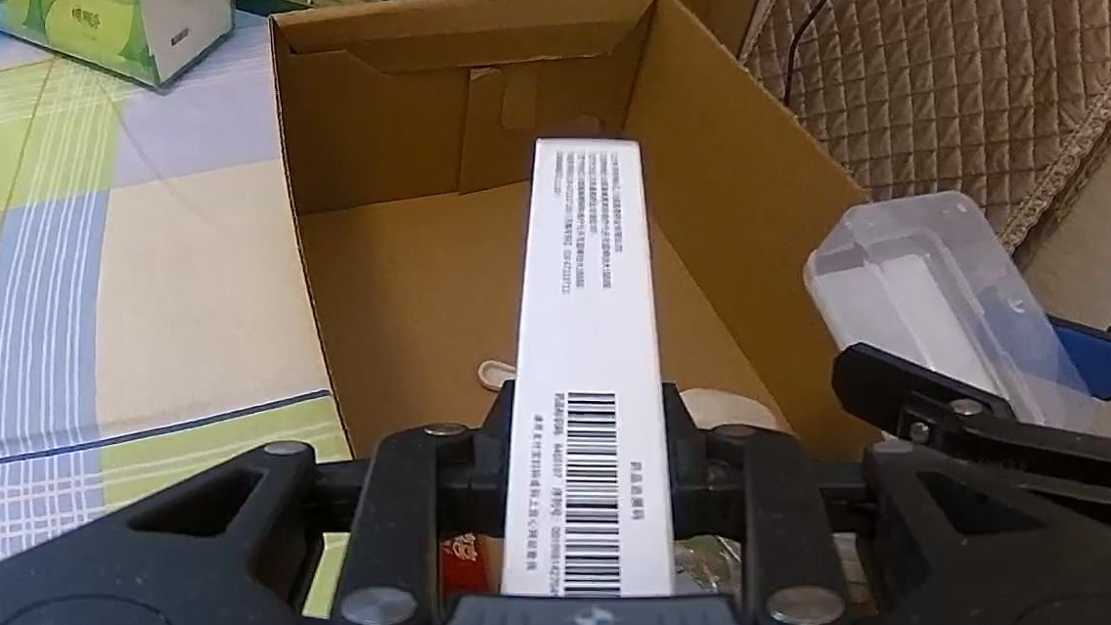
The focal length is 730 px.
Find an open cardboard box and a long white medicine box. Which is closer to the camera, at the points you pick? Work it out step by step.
Open cardboard box: pixel (374, 108), depth ≈ 36.3 cm
Long white medicine box: pixel (589, 352), depth ≈ 12.1 cm
Depths: 12.1 < 36.3
Closer: long white medicine box
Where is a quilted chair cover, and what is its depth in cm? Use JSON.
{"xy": [941, 29], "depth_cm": 64.8}
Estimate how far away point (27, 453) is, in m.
0.253
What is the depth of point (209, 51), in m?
0.490
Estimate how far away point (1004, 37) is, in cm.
58.7
